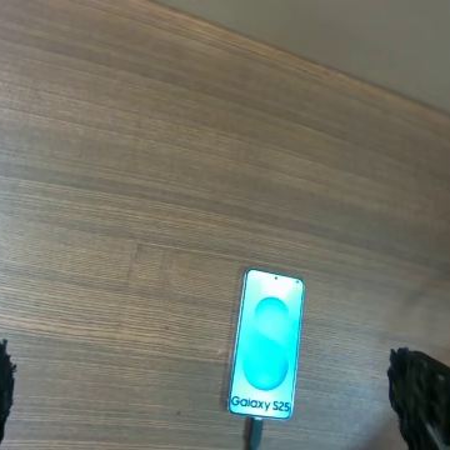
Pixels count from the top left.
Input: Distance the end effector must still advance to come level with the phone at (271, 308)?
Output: 11.0 inches.
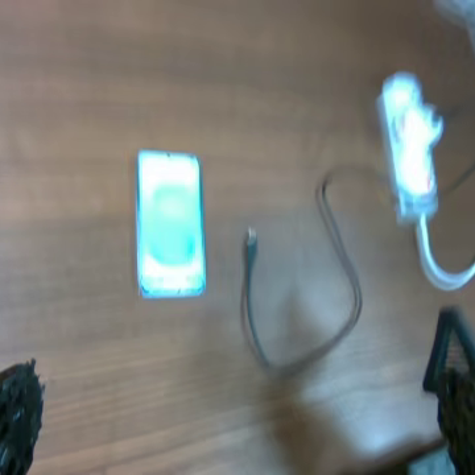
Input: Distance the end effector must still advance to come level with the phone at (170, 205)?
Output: 14.2 inches.
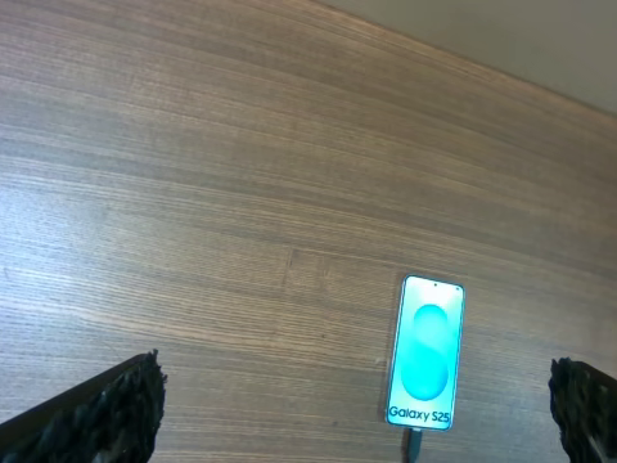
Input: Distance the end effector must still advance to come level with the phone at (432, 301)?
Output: 11.3 inches.
